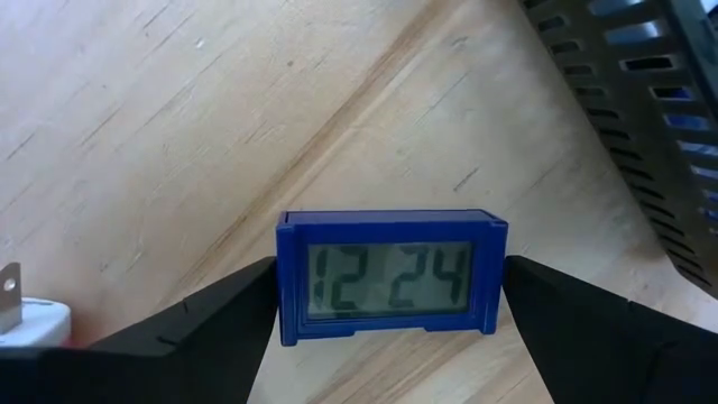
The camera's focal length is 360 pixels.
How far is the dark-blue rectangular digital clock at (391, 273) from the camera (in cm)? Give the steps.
Actual size ≈ 6.1 cm
Edges: (278, 279), (502, 269)
Size in pixels = sqrt((502 - 278)^2 + (279 - 269)^2) = 224 px
Distance from the camera = focal length * actual size / size in pixels = 360 * 6.1 / 224 = 9.8 cm
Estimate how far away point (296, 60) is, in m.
0.097
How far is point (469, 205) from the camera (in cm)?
11.2
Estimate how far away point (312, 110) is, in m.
0.100
